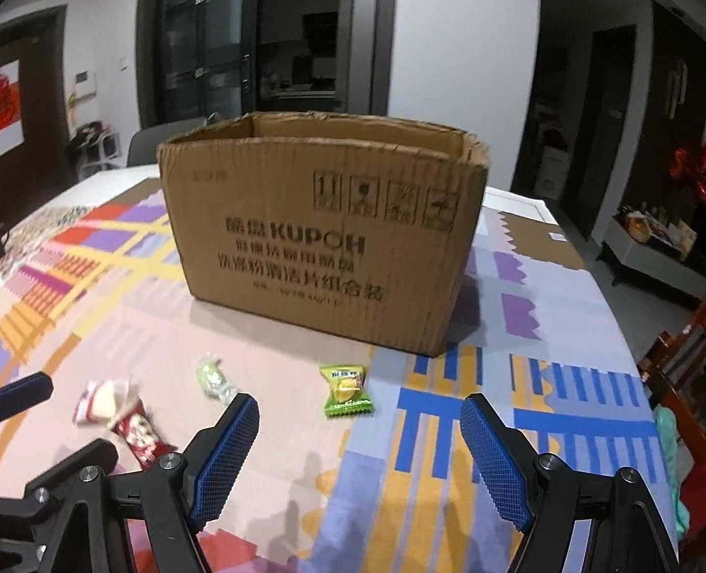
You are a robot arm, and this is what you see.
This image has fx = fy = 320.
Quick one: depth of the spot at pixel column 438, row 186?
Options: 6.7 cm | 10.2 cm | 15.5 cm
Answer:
15.5 cm
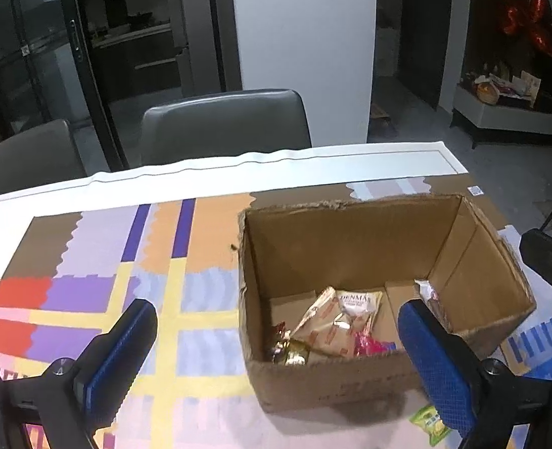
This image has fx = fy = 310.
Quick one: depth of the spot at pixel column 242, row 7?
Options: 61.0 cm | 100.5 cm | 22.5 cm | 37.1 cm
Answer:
100.5 cm
